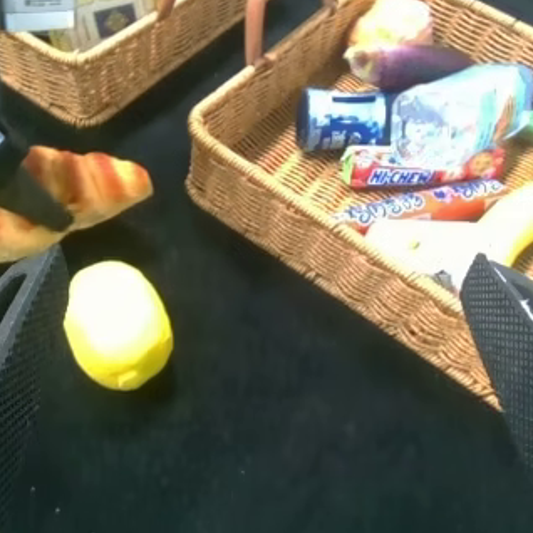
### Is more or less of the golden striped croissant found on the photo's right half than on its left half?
less

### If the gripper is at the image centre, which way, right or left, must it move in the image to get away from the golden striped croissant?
right

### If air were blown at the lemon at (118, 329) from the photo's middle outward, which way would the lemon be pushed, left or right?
left

